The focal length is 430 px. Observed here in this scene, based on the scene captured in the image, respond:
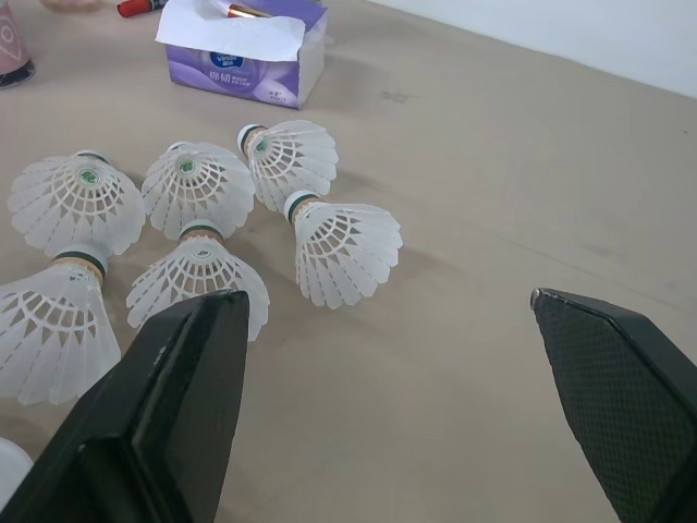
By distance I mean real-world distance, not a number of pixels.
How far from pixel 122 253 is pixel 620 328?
24.5cm

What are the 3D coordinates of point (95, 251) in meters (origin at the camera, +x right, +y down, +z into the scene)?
(-0.137, -0.008, 0.229)

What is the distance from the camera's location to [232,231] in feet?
0.861

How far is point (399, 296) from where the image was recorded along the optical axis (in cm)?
24.2

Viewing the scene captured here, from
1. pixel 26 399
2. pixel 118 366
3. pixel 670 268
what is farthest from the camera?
pixel 670 268

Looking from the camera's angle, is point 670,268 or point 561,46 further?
point 561,46

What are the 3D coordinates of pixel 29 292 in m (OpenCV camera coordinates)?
(-0.153, 0.013, 0.203)

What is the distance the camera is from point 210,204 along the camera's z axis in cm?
25.2

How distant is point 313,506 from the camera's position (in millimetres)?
162

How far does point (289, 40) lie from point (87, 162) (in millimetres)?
184

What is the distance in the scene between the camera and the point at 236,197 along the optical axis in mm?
258

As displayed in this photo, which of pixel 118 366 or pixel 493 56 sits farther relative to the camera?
pixel 493 56

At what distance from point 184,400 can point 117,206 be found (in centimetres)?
21.8

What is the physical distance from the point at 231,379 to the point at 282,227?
194 mm

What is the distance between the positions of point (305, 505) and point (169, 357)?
4.95 inches

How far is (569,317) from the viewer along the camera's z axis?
0.281ft

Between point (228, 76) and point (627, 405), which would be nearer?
point (627, 405)

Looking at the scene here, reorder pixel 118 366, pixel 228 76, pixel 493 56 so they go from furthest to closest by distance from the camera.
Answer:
pixel 493 56, pixel 228 76, pixel 118 366

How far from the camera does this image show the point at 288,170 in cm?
27.4

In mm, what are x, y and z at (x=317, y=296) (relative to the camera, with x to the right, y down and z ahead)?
(-17, 17, 230)

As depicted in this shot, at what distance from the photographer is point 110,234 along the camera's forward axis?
243 mm

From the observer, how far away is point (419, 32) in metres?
0.529

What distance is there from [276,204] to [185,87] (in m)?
0.191
